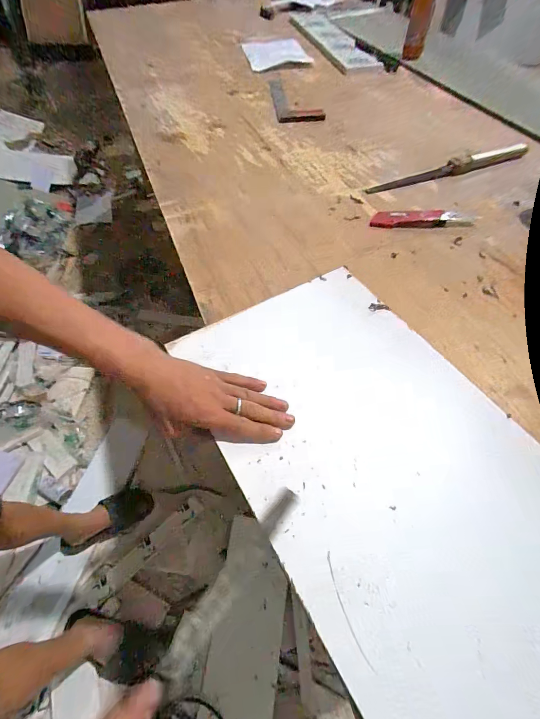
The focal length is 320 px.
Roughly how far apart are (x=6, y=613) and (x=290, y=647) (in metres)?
0.76

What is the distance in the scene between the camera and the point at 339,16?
1.21 meters

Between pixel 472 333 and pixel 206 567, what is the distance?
930 mm

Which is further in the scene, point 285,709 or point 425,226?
point 285,709

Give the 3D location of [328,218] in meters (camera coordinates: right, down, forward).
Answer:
(0.113, -0.272, 0.632)

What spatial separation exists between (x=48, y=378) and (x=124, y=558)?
0.78 metres

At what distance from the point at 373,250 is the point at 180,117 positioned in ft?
2.22

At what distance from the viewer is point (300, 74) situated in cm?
102.1

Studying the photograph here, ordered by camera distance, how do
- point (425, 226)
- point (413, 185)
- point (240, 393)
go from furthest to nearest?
point (413, 185) > point (425, 226) > point (240, 393)

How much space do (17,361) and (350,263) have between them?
4.700 feet

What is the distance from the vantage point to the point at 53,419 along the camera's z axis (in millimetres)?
1173

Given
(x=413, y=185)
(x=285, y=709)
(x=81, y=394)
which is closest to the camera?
(x=413, y=185)

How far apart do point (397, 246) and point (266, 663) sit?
104.4cm

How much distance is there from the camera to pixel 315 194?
673 mm

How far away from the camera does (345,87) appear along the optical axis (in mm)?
961

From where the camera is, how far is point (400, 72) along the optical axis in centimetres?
97.9

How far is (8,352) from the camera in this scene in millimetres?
1376

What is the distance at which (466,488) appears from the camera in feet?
2.30

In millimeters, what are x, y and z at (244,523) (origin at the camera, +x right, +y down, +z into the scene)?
(-80, 519, 1007)

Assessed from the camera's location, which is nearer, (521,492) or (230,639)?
(521,492)

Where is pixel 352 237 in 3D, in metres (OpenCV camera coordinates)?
(0.149, -0.220, 0.593)

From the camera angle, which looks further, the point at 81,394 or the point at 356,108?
the point at 81,394

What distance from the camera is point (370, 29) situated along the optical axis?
1141 mm
